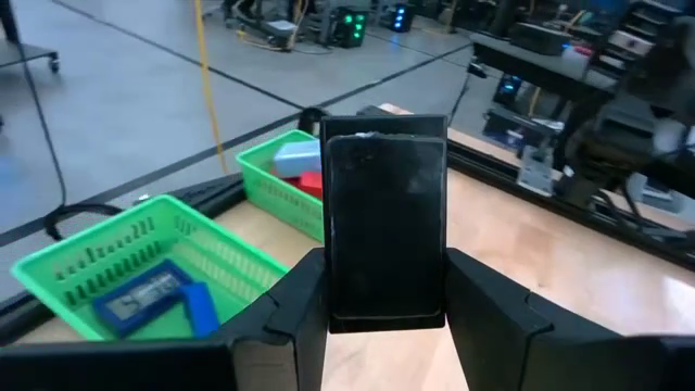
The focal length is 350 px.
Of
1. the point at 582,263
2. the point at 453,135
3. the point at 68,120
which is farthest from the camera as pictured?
the point at 68,120

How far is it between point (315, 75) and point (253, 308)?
361.4 cm

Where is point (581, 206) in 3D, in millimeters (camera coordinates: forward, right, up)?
(518, 343, -12)

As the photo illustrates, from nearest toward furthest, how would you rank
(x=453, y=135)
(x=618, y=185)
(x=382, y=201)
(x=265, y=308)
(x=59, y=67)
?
1. (x=265, y=308)
2. (x=382, y=201)
3. (x=618, y=185)
4. (x=453, y=135)
5. (x=59, y=67)

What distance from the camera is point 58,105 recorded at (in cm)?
203.5

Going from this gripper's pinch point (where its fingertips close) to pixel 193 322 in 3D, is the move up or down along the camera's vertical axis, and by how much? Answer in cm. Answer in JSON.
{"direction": "down", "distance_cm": 6.2}

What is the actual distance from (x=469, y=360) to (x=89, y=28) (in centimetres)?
427.4

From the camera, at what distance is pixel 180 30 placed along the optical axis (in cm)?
373.5

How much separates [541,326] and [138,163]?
6.685 feet

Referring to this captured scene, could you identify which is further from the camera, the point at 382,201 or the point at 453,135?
the point at 453,135

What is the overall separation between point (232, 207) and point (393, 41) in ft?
17.73

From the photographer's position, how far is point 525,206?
0.52 meters

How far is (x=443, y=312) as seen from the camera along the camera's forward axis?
0.10 metres

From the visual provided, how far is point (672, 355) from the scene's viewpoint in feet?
0.12

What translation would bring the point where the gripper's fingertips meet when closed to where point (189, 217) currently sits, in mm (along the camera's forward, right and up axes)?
(176, -141, 4)

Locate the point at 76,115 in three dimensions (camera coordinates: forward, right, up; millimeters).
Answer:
(1993, -1569, 477)

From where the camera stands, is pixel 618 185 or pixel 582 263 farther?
pixel 618 185

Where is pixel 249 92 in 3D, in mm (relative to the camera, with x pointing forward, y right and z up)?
(2788, -804, 843)

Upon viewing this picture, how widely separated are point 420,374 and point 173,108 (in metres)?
2.49

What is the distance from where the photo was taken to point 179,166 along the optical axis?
1.80m

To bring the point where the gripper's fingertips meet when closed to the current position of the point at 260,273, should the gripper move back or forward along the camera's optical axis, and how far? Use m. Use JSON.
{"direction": "forward", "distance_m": 0.158}

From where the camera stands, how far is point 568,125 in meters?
0.54

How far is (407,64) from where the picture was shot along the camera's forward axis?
4.55 m

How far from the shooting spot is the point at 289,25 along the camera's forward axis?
410.5 centimetres

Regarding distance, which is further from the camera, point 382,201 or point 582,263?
point 582,263

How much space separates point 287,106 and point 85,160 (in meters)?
1.39

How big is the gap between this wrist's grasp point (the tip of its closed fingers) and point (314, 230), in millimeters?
260
